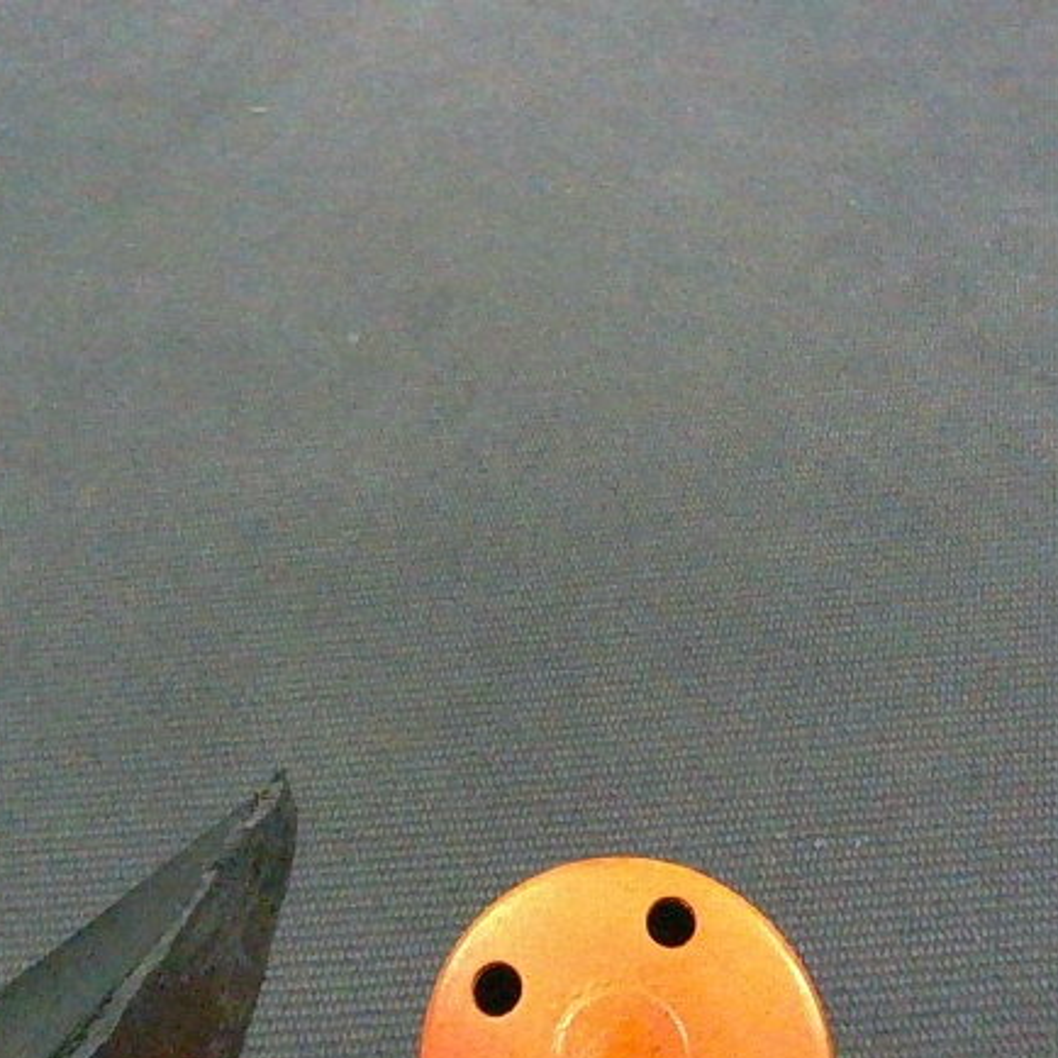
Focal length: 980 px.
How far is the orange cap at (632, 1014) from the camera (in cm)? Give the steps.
True size ≈ 4.4 cm
Endpoints: (427, 1014), (825, 1014)
Size in the image = 825 - 427 = 398 px
Distance = focal length × true size / size in the image = 980 × 4.4 / 398 = 10.8 cm
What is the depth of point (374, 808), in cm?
21.0
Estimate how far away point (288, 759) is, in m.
0.22
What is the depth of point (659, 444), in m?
0.27
